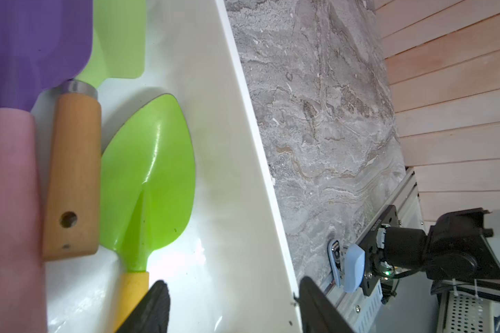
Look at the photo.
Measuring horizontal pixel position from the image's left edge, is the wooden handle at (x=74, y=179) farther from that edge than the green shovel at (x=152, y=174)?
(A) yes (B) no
(B)
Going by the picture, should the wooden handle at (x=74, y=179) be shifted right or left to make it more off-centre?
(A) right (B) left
(B)
